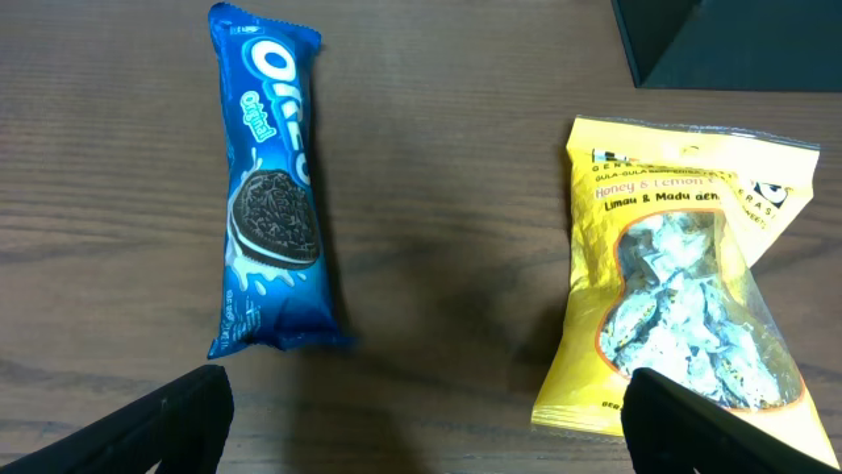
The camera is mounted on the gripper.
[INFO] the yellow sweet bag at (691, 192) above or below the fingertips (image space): Above
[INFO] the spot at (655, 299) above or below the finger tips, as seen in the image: Above
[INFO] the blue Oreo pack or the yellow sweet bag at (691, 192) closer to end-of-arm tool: The blue Oreo pack
